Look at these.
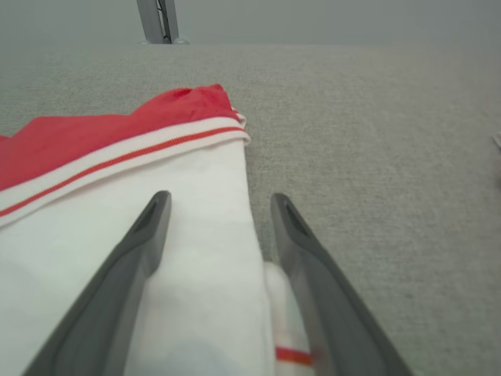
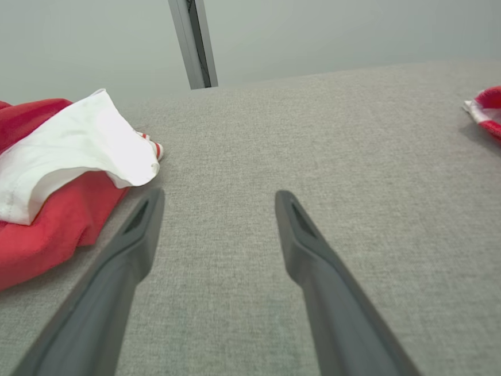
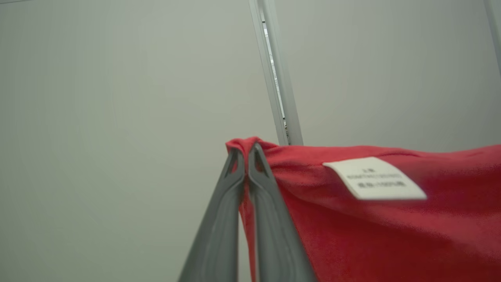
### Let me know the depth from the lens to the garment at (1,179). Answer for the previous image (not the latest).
Approximately 15.3 centimeters.

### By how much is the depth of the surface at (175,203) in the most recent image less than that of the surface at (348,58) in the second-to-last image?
13.9 centimeters.

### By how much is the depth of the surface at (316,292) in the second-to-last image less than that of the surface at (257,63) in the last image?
49.3 centimeters.

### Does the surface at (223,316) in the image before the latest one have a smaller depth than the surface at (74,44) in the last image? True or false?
True.

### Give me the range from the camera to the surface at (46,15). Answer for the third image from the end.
Approximately 44.5 centimeters.

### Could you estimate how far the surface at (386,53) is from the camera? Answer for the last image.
Approximately 61.5 centimeters.

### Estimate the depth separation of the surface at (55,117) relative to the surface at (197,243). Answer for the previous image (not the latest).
Approximately 3.8 centimeters.

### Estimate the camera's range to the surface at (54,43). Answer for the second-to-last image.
Approximately 60.0 centimeters.

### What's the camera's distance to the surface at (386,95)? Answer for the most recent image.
Approximately 62.2 centimeters.

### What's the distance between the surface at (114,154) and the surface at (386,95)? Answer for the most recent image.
Approximately 82.8 centimeters.

